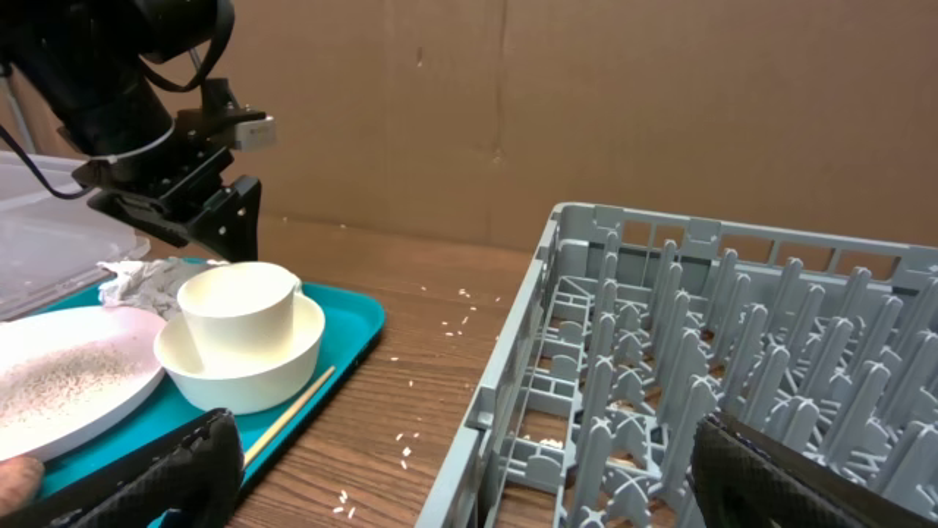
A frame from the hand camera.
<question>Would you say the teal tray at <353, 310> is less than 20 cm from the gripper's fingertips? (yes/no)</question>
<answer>no</answer>
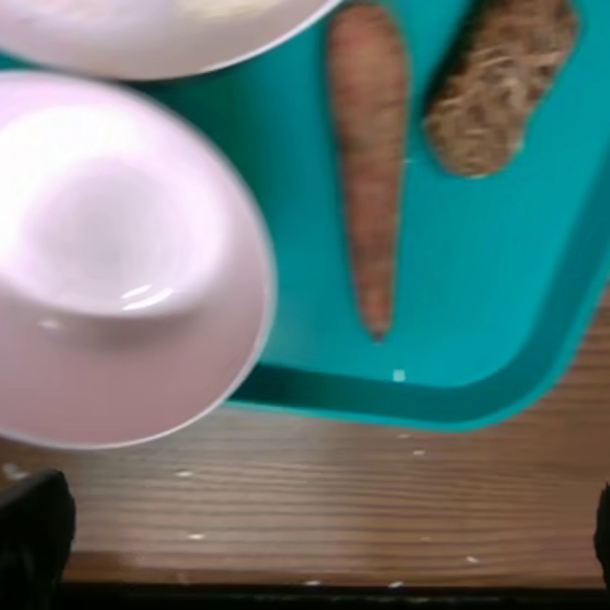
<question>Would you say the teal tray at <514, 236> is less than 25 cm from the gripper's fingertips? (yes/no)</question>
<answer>yes</answer>
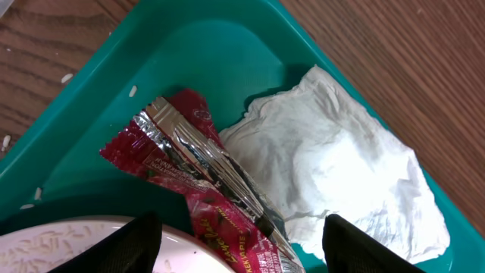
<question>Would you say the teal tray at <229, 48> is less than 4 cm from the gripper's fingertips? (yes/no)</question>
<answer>no</answer>
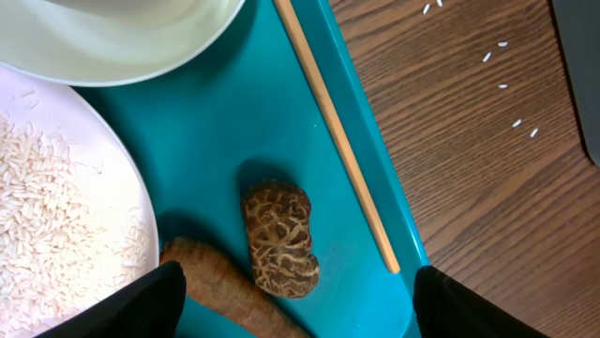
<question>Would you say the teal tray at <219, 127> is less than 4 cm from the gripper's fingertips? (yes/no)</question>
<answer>no</answer>
